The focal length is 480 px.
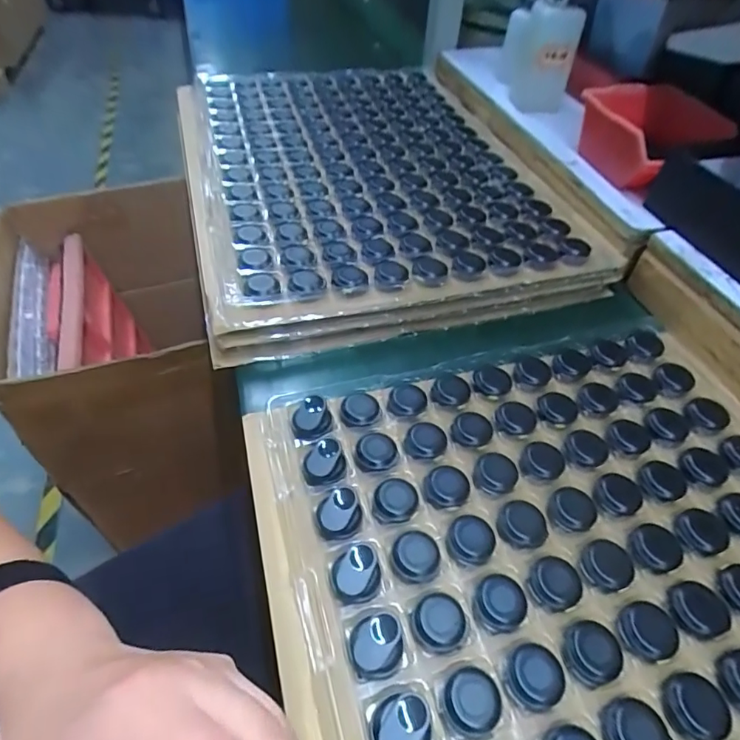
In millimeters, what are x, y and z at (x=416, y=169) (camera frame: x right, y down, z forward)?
(52, -221, 532)

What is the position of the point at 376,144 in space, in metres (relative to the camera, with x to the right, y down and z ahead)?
(0.007, -0.263, 0.562)

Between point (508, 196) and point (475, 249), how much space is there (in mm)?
107

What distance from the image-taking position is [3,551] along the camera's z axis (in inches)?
11.33

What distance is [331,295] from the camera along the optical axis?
0.390 meters

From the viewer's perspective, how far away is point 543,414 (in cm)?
36.4

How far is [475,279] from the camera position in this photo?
416 mm

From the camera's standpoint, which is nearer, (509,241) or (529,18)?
(509,241)

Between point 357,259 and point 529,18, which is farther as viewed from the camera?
point 529,18

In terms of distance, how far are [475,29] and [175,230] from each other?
762 millimetres

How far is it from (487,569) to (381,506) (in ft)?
0.238

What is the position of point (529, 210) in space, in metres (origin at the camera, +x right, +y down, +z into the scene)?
(0.162, -0.163, 0.491)

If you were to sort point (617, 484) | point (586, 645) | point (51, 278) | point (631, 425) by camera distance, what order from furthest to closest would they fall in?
1. point (51, 278)
2. point (631, 425)
3. point (617, 484)
4. point (586, 645)

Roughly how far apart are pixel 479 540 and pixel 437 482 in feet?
0.144

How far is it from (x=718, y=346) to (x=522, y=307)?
157 mm

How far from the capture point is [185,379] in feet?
1.912

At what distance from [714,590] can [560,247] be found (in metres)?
0.292

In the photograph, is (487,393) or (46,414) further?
(46,414)

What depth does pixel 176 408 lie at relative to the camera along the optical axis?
0.607m

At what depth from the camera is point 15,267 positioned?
0.748 meters

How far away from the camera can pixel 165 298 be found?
97.5 cm

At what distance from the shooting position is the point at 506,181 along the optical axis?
0.523 metres

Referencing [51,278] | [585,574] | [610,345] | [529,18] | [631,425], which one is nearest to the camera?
[585,574]
